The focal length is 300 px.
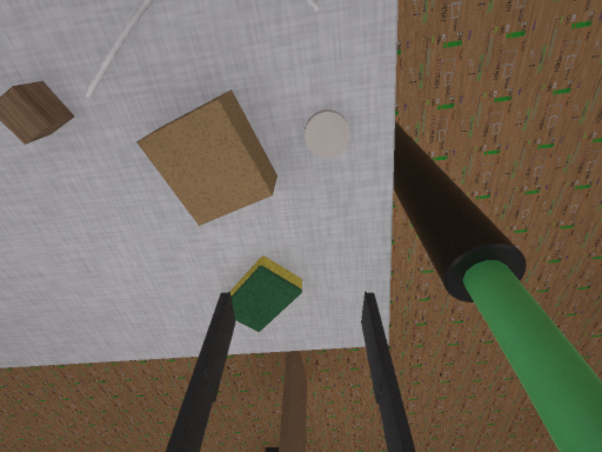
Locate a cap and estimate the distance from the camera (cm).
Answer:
[327,133], 27.8 cm

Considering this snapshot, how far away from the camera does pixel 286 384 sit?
4.539 feet

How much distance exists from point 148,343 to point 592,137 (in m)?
1.507

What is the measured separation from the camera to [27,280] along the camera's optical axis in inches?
15.92

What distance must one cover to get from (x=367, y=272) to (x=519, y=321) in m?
0.158

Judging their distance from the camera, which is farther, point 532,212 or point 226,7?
point 532,212

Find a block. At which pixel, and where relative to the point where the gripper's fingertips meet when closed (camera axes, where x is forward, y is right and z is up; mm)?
(33, 111), offset (122, -221, 130)

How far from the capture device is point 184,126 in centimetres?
24.3

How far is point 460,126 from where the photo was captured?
1084 mm

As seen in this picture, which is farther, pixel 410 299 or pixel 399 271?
pixel 410 299

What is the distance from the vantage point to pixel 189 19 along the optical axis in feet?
0.800

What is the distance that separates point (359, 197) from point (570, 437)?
0.239 meters

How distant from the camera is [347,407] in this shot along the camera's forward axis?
2.113 m

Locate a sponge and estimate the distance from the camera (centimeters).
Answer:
[263,293], 36.9 centimeters

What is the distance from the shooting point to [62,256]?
38.0 centimetres

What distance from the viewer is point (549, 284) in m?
1.461

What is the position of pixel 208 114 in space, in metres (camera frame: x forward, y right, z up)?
(0.238, -0.072, 0.087)

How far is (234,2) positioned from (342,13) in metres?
0.085

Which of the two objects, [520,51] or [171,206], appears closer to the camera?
[171,206]

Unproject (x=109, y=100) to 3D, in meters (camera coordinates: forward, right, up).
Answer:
(0.279, -0.176, 0.115)

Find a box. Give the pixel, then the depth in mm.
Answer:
[212,159], 257 mm
